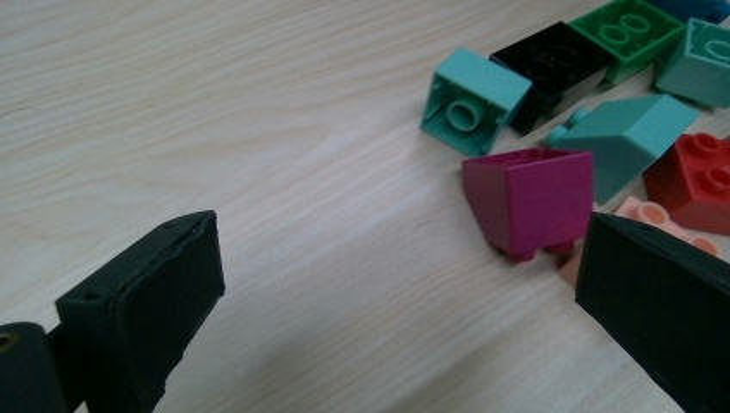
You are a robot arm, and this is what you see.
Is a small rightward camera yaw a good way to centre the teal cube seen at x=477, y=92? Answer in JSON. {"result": "yes"}
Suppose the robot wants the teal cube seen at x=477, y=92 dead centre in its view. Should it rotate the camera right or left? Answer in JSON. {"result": "right"}
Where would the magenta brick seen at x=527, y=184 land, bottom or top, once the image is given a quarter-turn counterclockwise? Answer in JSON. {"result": "top"}
